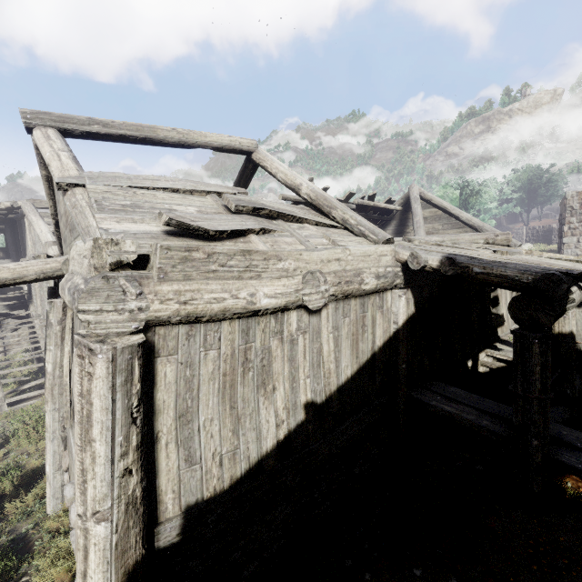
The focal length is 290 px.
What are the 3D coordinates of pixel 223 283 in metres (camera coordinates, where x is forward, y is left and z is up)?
(3.35, 0.78, 0.09)

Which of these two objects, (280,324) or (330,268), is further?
(330,268)

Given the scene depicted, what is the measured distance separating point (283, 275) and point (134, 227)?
6.14 ft

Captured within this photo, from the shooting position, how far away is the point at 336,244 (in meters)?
4.93

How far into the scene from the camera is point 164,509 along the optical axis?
3.04m

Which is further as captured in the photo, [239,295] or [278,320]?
[278,320]

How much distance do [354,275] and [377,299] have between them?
917 mm

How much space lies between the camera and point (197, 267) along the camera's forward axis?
10.5 ft

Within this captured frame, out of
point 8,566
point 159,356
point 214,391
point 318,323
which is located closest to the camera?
point 159,356

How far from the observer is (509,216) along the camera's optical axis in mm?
56125

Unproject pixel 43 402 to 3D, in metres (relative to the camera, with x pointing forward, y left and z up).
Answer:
(12.75, 10.86, -4.88)

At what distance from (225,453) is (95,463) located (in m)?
1.42

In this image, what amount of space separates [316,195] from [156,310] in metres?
4.86

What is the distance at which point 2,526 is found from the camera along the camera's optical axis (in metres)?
6.06

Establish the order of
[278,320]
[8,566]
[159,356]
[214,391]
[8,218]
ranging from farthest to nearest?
[8,218] > [8,566] > [278,320] > [214,391] > [159,356]

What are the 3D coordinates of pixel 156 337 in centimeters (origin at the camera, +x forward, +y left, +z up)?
(297, 137, -48)

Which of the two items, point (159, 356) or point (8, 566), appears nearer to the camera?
point (159, 356)

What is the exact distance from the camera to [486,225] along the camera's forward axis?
12102mm

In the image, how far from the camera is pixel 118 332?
2662 millimetres

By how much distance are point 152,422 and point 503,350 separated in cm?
961

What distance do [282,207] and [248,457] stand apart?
399 centimetres

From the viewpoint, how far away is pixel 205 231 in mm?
3490

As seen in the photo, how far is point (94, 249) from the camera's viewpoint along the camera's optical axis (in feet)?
9.12
